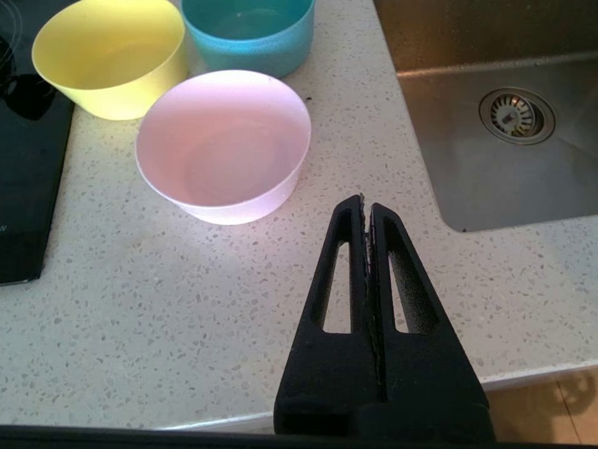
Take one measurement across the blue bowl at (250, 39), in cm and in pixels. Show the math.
Actual size ≈ 9.9 cm
Edge pixels: (192, 39), (313, 39)
Apparent size = 313 - 192 = 121 px
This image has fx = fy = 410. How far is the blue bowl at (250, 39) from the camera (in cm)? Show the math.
Depth = focal length · actual size / apparent size = 410 · 9.9 / 121 = 33.5 cm
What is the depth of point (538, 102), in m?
0.609
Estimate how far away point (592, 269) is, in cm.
27.3
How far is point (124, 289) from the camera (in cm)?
27.4
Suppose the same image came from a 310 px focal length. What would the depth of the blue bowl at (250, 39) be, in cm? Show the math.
Depth = focal length · actual size / apparent size = 310 · 9.9 / 121 = 25.4 cm
